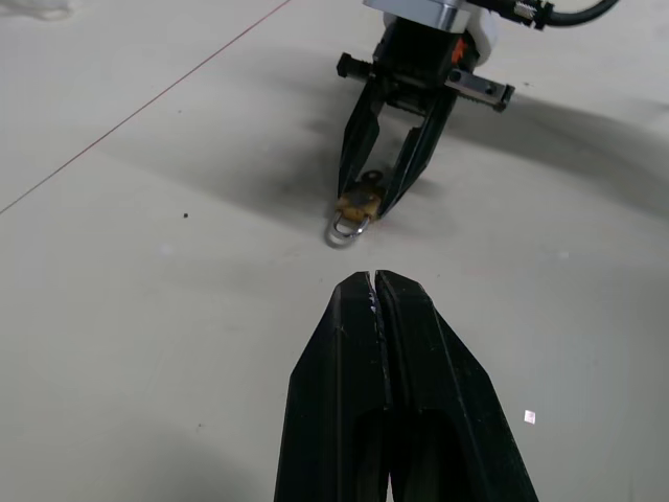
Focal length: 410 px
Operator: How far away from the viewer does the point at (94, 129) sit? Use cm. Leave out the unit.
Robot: 27.6
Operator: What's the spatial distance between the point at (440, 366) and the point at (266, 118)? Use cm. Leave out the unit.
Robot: 24.9
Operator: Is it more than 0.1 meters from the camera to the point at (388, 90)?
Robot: yes
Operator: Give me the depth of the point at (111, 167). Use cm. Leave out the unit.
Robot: 25.3
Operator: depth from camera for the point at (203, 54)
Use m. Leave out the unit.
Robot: 0.336
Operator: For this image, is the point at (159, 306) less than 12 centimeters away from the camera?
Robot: no
